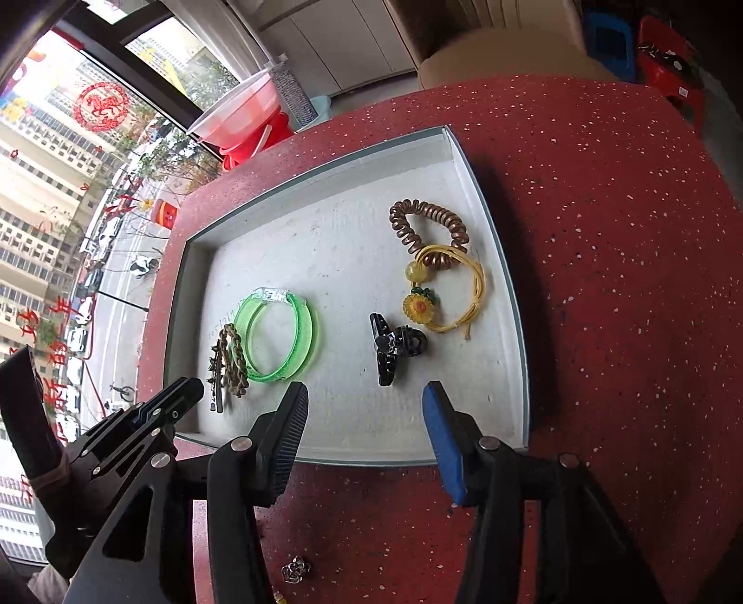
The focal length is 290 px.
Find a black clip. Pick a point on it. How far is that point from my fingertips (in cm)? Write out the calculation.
Where the fingertips would meet: at (366, 395), depth ≈ 12.9 cm
Black clip: at (406, 340), depth ≈ 15.8 cm
Ahead = object depth − fingertip depth = 15.8 − 12.9 = 2.9 cm
Right of the fingertips ≈ 2.3 cm
Down from the fingertips ≈ -2.3 cm
Distance = √(ahead² + right² + down²) = √(2.9² + 2.3² + (-2.3)²) = 4.4 cm
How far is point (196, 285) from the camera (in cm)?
27.7
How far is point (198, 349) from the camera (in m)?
0.26
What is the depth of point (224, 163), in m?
0.95
